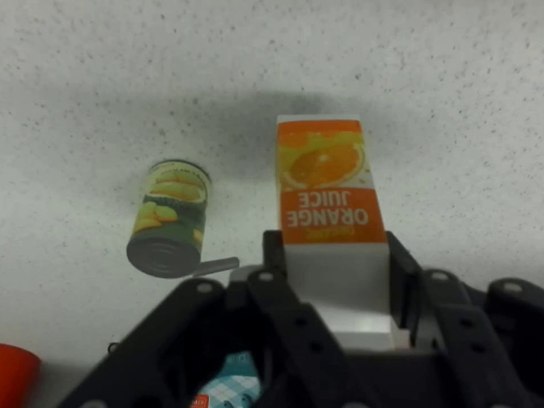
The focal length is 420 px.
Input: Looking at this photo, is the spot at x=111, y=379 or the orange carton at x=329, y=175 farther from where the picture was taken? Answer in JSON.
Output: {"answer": "orange carton at x=329, y=175"}
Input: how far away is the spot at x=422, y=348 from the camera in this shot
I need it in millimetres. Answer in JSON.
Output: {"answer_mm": 113}
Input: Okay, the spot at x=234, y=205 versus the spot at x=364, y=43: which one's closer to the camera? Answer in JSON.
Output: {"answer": "spot at x=364, y=43"}
